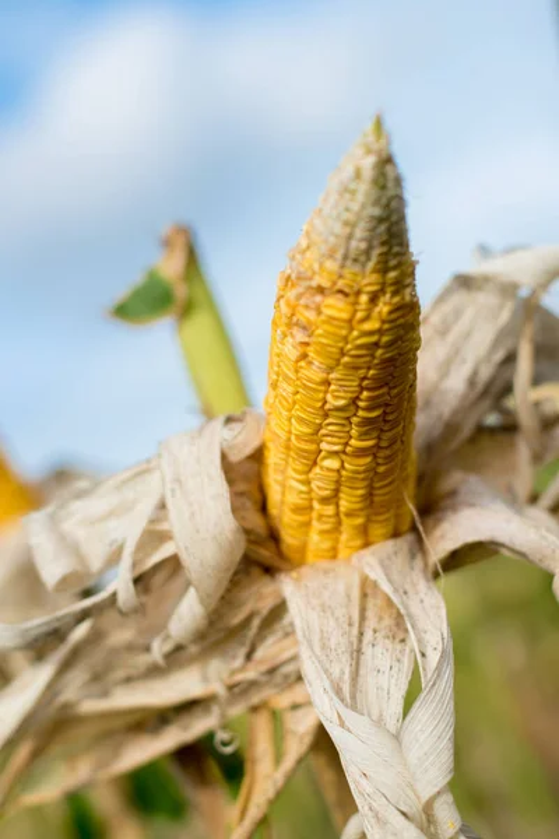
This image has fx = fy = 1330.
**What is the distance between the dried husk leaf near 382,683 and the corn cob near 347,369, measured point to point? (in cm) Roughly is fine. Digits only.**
12

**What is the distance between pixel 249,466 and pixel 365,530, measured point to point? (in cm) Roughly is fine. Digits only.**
5

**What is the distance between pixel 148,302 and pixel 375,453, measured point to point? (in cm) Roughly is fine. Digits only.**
19

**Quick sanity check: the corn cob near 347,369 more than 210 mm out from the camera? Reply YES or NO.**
YES

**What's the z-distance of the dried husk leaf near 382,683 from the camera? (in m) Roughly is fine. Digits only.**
0.46

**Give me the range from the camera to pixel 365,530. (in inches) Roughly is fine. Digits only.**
19

